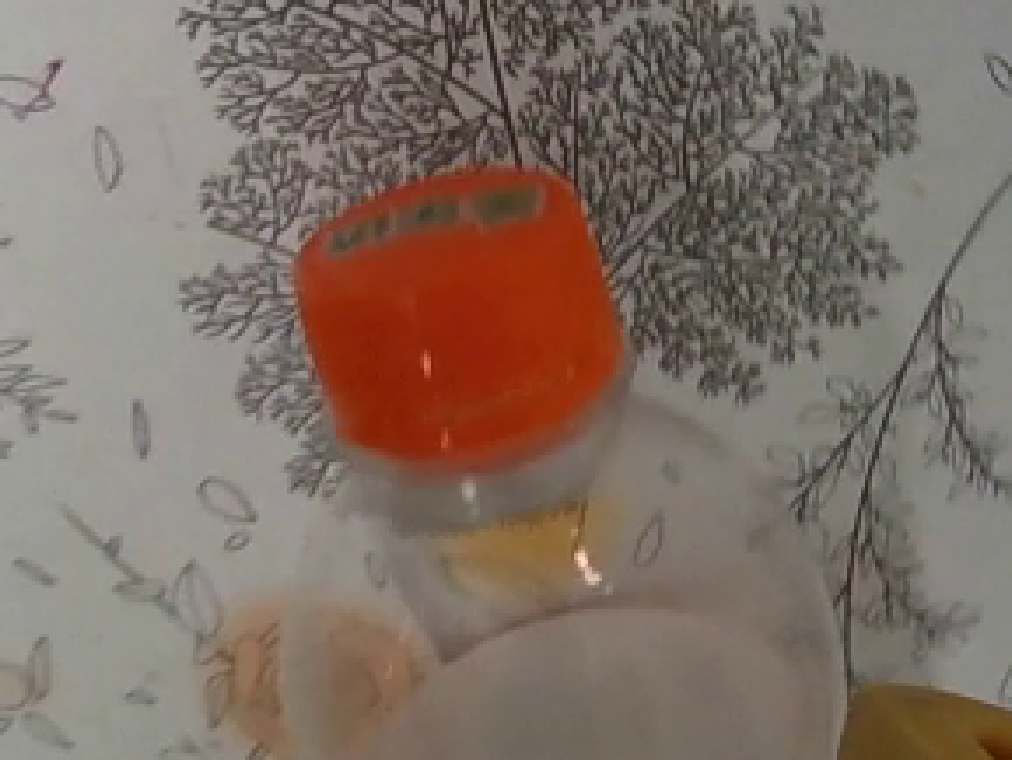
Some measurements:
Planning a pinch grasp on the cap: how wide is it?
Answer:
Around 2.9 centimetres
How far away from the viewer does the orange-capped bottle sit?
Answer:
Around 14.7 centimetres
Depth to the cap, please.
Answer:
Around 12.4 centimetres
